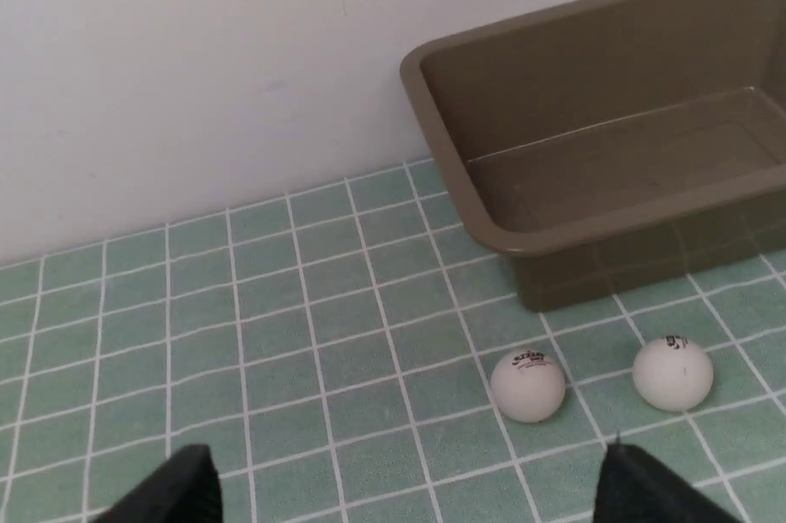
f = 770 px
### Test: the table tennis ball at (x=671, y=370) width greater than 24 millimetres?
Yes

